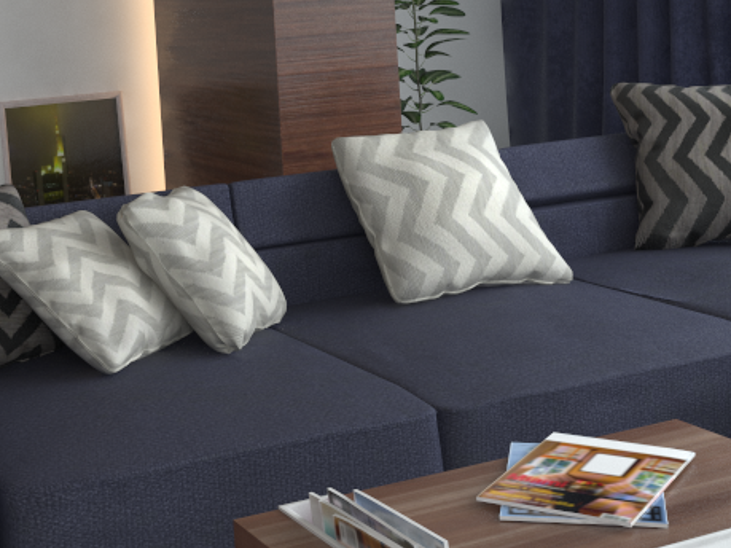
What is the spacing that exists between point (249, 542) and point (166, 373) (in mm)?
881

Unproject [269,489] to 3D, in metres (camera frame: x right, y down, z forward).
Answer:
(-0.17, 0.37, 2.54)

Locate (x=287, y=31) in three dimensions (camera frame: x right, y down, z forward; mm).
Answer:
(-245, -776, 4505)

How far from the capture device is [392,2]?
468 centimetres

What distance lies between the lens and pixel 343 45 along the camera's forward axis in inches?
182

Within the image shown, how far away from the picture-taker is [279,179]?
3509 mm

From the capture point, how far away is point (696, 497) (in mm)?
2122

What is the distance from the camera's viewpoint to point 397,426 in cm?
265

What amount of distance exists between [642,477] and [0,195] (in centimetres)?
158

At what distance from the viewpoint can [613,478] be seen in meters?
2.16

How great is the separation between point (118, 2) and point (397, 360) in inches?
114

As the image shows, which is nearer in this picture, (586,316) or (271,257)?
(586,316)

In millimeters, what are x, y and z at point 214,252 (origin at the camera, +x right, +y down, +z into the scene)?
(-326, -44, 3066)

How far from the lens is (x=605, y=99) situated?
5597 millimetres

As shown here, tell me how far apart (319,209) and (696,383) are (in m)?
1.02

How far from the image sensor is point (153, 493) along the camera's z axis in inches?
95.5

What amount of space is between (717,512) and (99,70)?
3.82 metres

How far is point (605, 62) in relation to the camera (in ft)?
18.2

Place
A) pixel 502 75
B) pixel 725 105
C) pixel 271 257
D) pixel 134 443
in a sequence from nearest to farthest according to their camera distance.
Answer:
pixel 134 443, pixel 271 257, pixel 725 105, pixel 502 75

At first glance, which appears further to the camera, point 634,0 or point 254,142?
point 634,0

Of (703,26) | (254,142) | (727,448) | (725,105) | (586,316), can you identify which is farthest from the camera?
(703,26)

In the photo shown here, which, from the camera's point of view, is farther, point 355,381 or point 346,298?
point 346,298

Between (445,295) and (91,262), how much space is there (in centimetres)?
91
